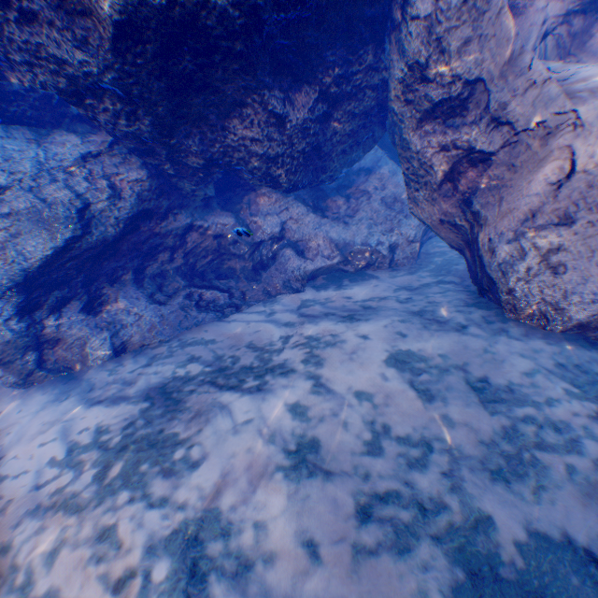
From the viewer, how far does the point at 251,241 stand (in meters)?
6.58

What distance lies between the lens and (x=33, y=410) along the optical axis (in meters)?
4.14

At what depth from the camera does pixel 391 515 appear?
2170mm

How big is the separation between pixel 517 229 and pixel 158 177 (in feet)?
17.5

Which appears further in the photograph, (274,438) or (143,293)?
(143,293)

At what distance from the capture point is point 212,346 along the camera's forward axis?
15.0 feet

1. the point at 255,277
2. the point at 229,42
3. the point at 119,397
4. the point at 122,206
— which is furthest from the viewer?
the point at 255,277

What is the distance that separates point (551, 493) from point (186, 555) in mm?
2765

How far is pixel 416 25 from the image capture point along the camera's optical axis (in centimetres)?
363

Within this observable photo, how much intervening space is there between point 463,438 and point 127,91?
5.09 m

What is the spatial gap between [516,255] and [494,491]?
276cm

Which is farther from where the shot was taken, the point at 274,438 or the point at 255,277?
the point at 255,277

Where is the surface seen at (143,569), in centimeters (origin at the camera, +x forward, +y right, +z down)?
(202, -105, 183)

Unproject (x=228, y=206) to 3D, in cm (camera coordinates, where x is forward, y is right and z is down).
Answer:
(666, -157, -207)

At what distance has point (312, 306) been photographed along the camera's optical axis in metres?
5.26

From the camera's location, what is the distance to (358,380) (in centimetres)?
320

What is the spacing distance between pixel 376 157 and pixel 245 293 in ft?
15.3

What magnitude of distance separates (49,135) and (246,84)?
3.11 metres

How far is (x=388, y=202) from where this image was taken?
6.93m

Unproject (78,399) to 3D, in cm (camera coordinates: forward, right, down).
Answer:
(397, -292, 133)

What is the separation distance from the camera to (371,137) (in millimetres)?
5812

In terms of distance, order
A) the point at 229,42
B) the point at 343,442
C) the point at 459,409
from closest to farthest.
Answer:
the point at 343,442
the point at 459,409
the point at 229,42

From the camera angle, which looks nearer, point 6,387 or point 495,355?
point 495,355
